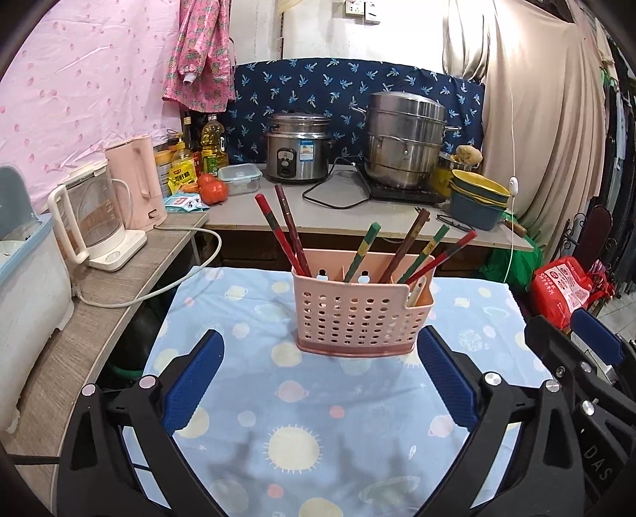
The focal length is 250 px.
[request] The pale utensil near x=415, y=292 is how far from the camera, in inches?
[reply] ~13.2in.
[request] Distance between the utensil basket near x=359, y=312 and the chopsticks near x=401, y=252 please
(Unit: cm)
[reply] ~9.4cm.
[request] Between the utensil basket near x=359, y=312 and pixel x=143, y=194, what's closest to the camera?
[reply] The utensil basket near x=359, y=312.
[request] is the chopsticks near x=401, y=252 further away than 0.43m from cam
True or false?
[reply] False.
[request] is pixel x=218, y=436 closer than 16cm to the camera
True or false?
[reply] False.
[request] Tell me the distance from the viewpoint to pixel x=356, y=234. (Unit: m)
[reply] ~0.611m.
